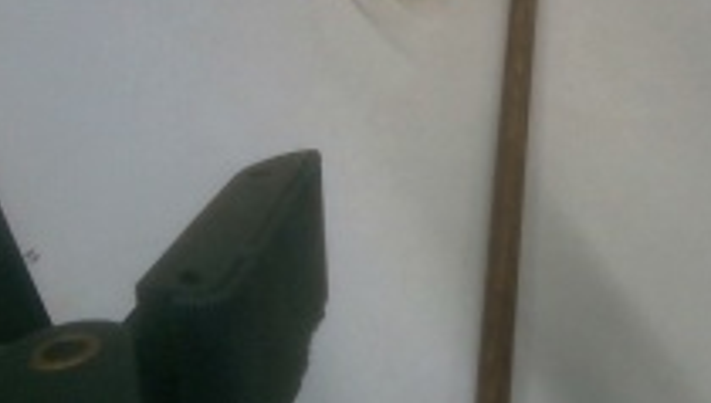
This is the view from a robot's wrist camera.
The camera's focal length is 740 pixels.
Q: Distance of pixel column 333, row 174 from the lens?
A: Approximately 6.4 inches.
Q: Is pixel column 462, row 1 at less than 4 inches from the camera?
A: No.
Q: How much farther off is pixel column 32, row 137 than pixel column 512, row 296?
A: Approximately 1.2 inches.
